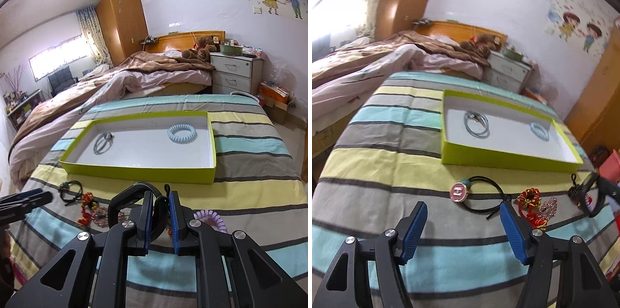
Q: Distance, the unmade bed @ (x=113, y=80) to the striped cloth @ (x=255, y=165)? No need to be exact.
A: Roughly 84 cm.
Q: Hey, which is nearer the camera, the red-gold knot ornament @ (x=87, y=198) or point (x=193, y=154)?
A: The red-gold knot ornament @ (x=87, y=198).
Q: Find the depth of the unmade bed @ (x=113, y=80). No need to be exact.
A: Roughly 77 cm.
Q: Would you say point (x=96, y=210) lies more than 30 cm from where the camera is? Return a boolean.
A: False
